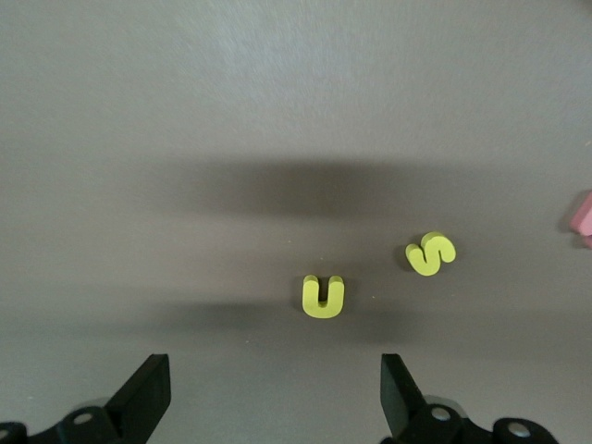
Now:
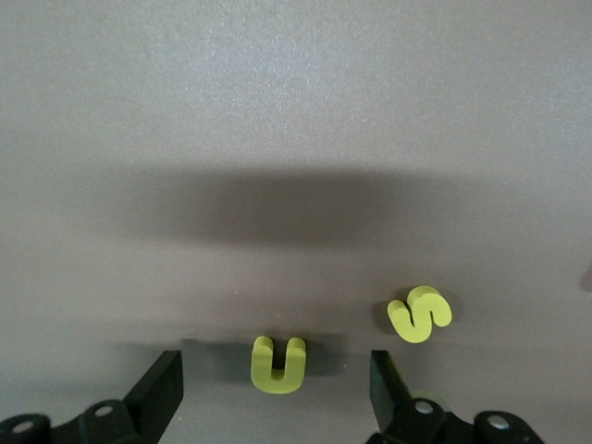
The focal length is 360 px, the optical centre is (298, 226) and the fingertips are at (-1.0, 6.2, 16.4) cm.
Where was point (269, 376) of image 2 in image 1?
[316, 304]
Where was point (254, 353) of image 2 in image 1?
[305, 287]
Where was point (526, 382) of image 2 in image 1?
[517, 304]
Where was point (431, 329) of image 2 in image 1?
[440, 265]
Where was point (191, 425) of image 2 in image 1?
[254, 348]
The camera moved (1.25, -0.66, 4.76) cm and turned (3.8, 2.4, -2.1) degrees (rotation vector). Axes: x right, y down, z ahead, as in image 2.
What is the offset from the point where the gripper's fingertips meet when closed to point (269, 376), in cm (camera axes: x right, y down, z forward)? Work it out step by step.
In image 1: (316, 304)
Lens distortion: small
Without the rotation = (316, 304) rotated by (-3.8, -2.4, 2.1) degrees = (298, 330)
Disparity in y = 330 − 376 = -46 px
Pixels from centre = 330 − 226 = 104 px
Depth = (focal length × move down − pixels from centre × move ahead) / disparity = (360 × (-0.66) − 104 × 4.76) / (-46) = (-237.6 − 495.04) / (-46) = -732.64 / (-46) = 15.9 cm
Right of the camera = (x − centre x) × depth / focal length = (269 − 298) × 15.9 / 360 = -1.3 cm
Down from the camera = (y − centre y) × depth / focal length = (376 − 226) × 15.9 / 360 = 6.6 cm
Offset = (right, down, depth) − fingertips = (-1.3, 6.6, 15.9) − (-1.0, 6.2, 16.4) = (-0.3, 0.4, -0.5) cm
Between the fingers? yes
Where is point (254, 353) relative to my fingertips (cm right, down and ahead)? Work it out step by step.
In image 1: (305, 287)
Lens distortion: small
Without the rotation = (305, 287) rotated by (-3.8, -2.4, 2.1) degrees = (287, 312)
Disparity in y = 312 − 353 = -41 px
Pixels from centre = 312 − 226 = 86 px
Depth = (focal length × move down − pixels from centre × move ahead) / disparity = (360 × (-0.66) − 86 × 4.76) / (-41) = (-237.6 − 409.36) / (-41) = -646.96 / (-41) = 15.8 cm
Right of the camera = (x − centre x) × depth / focal length = (254 − 298) × 15.8 / 360 = -1.9 cm
Down from the camera = (y − centre y) × depth / focal length = (353 − 226) × 15.8 / 360 = 5.6 cm
Offset = (right, down, depth) − fingertips = (-1.9, 5.6, 15.8) − (-1.0, 6.2, 16.4) = (-0.9, -0.6, -0.6) cm
Between the fingers? yes
